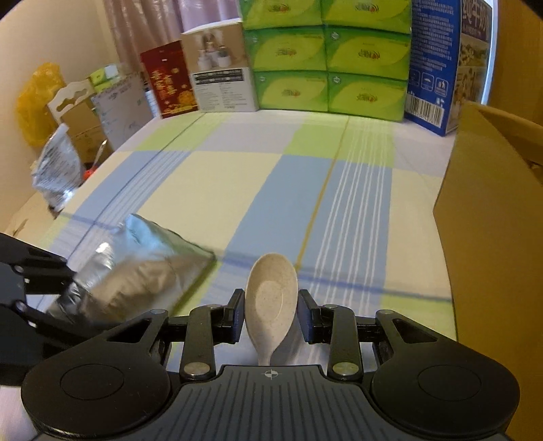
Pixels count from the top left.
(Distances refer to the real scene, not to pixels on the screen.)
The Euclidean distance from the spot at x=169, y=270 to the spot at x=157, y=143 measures 33 cm.
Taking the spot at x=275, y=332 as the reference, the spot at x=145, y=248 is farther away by 5 cm.
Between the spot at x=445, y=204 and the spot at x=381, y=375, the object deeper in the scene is the spot at x=445, y=204.
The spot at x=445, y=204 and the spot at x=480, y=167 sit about 7 cm from each other.
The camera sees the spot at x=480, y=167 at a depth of 13 cm.
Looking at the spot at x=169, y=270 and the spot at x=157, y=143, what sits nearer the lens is the spot at x=169, y=270.
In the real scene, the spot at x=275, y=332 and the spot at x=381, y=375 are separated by 9 cm, point to point.
